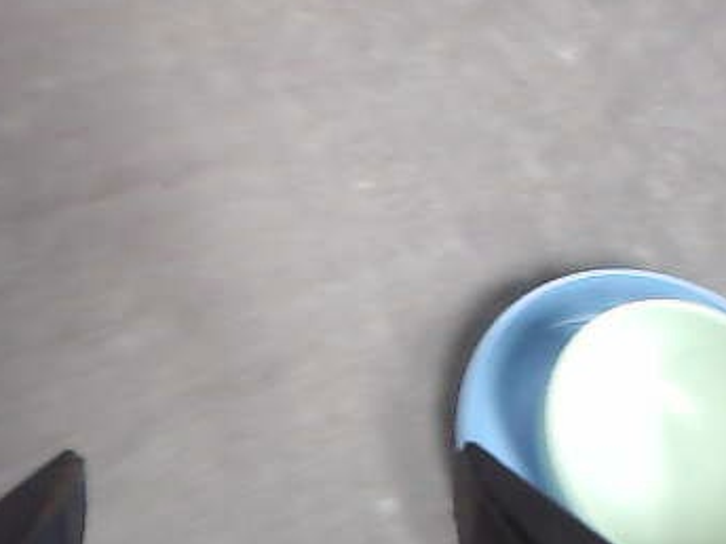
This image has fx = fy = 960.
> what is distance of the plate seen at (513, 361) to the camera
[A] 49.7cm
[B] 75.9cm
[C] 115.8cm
A
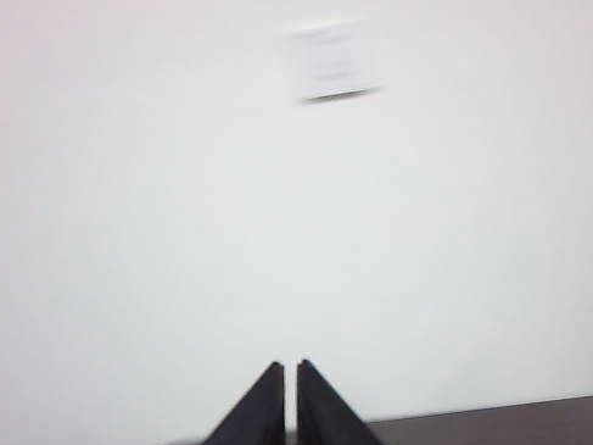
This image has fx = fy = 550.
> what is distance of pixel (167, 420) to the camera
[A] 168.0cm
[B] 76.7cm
B
